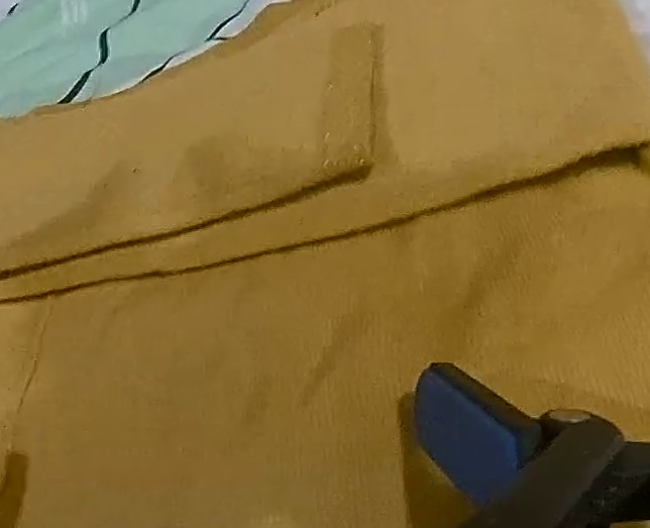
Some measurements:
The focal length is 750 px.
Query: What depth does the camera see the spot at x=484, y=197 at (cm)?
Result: Around 20.8 centimetres.
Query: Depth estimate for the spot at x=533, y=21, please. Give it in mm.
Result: It's roughly 247 millimetres from the lens.
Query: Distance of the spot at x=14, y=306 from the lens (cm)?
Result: Roughly 24.8 centimetres from the viewpoint.
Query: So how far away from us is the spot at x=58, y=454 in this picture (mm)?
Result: About 193 millimetres.
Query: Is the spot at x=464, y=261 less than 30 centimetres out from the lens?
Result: Yes.
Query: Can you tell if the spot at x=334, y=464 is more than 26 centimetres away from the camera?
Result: No.
